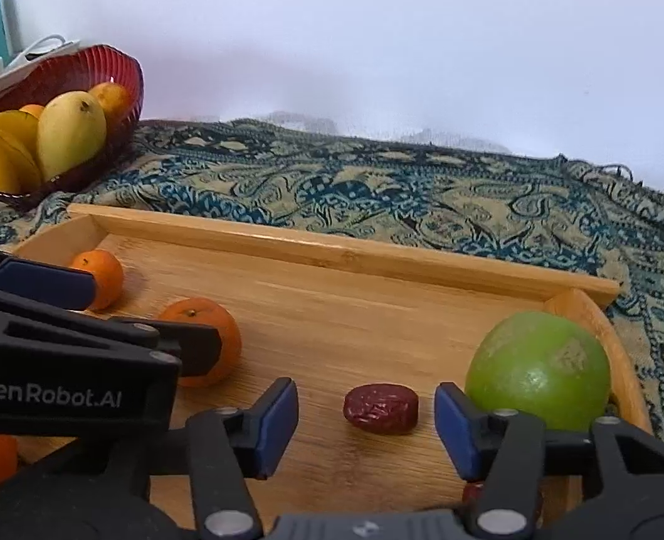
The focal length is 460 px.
Q1. Please tell me the depth of the red date at pixel column 379, row 409 as seen from the camera. A rough figure will do.
A1. 179 mm

Q2. Please tell me the depth of the green apple at pixel column 539, row 371 as seen from the camera. A rough figure will do.
A2. 149 mm

Q3. Please tell me the depth of pixel column 392, row 212 as seen from the camera. A rough figure will do.
A3. 338 mm

